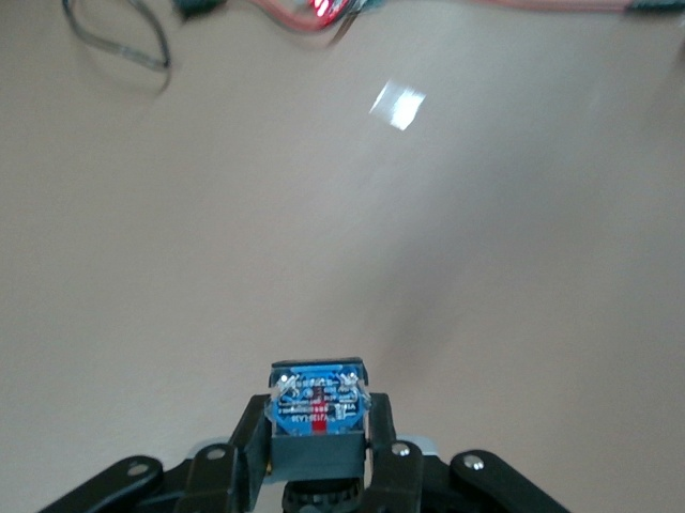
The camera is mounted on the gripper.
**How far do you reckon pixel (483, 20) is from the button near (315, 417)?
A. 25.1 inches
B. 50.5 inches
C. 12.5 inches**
C

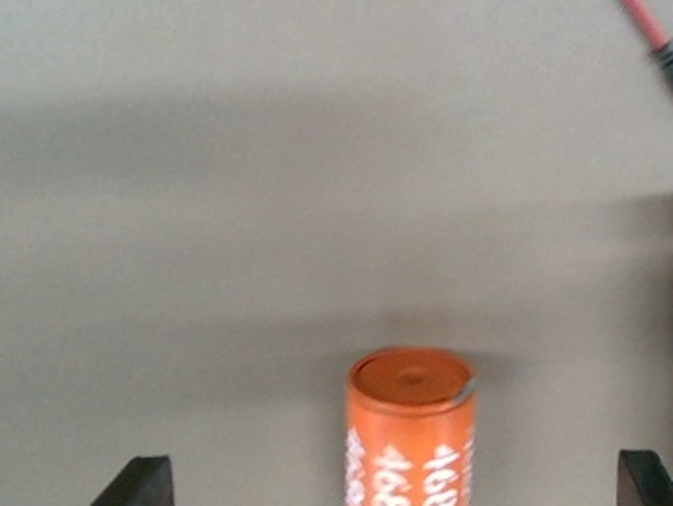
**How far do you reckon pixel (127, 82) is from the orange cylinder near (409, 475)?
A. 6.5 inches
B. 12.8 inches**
A

